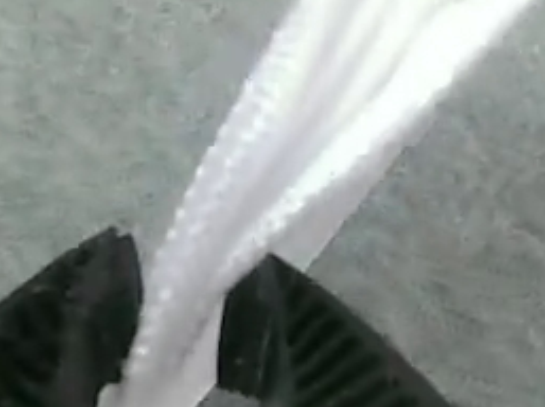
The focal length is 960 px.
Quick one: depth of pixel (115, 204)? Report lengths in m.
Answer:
Roughly 0.31 meters.
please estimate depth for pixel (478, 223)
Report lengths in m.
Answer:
That's 0.32 meters.
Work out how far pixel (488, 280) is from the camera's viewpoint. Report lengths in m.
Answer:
Roughly 0.32 meters.
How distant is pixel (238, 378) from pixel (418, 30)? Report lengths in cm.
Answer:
About 6 centimeters apart.
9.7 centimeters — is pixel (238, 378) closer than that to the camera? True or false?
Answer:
False.
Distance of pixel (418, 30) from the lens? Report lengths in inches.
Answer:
Around 6 inches.
